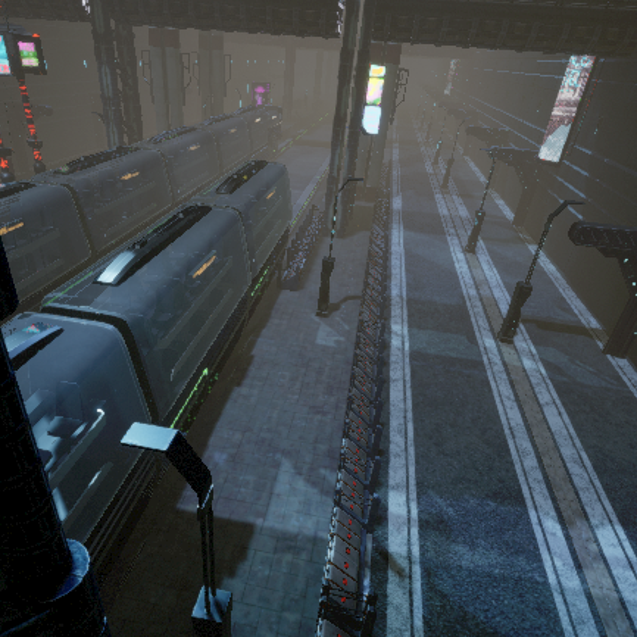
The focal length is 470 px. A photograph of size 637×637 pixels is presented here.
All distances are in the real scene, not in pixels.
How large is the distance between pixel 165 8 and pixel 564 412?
26.2 meters

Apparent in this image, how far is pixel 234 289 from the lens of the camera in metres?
17.4

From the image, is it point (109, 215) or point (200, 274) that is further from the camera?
point (109, 215)

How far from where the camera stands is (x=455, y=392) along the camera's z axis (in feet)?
53.6

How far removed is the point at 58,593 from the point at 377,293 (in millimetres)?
20412

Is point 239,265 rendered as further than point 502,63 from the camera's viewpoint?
No

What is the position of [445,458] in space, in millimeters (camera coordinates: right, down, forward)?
(3568, 4036, 13340)

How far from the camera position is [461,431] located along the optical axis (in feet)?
47.5

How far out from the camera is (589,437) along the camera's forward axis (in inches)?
586

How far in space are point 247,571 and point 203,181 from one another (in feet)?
91.2

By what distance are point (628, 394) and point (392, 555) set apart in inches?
467

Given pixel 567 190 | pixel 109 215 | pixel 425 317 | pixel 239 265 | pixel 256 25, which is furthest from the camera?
pixel 567 190

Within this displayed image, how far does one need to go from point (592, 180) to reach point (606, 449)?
16563 mm

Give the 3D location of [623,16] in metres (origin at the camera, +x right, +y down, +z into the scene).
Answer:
(13.21, -13.00, 23.12)

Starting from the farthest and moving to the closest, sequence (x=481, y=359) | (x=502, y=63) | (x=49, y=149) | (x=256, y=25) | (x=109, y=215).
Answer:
(x=502, y=63) → (x=49, y=149) → (x=256, y=25) → (x=109, y=215) → (x=481, y=359)

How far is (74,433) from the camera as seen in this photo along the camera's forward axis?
809 centimetres

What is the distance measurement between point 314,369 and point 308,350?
129 centimetres

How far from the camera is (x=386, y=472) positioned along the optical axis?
12.6 m

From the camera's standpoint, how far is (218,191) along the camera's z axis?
17.2 meters

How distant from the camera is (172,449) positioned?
196 inches

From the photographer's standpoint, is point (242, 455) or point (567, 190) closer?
point (242, 455)

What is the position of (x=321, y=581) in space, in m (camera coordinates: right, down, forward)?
(0.06, 5.63, 9.52)

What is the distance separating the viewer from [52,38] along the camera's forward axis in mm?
40643
